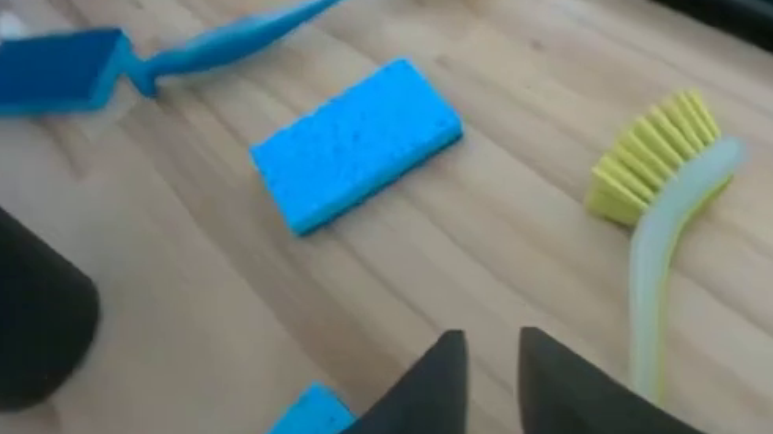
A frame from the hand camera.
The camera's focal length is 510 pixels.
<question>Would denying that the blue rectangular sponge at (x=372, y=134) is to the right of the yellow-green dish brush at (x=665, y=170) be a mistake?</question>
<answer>no</answer>
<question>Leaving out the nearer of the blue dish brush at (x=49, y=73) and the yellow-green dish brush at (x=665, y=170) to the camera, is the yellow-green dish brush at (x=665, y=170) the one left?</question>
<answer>no</answer>
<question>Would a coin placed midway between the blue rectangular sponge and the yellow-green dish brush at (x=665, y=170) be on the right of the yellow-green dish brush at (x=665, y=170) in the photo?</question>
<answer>no</answer>
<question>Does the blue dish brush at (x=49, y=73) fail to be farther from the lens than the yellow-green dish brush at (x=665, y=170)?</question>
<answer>no</answer>
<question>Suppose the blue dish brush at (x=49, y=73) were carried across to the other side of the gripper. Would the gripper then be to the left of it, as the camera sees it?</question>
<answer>yes</answer>
